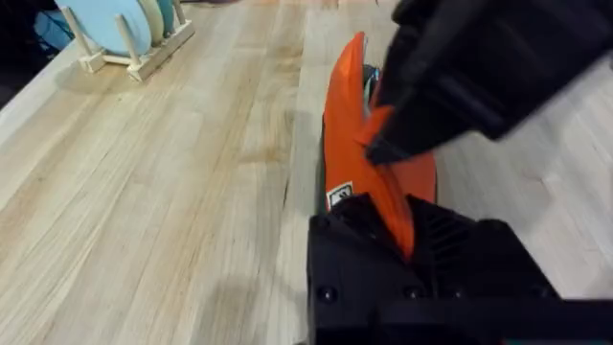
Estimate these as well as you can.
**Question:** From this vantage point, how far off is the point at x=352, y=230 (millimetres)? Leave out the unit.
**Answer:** 153

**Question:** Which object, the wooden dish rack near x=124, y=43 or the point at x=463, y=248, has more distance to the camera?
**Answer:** wooden dish rack near x=124, y=43

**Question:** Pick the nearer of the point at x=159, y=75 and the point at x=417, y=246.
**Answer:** point at x=417, y=246

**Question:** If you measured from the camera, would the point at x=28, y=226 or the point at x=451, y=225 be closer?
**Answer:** point at x=451, y=225

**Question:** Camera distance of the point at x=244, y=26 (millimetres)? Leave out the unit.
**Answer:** 491

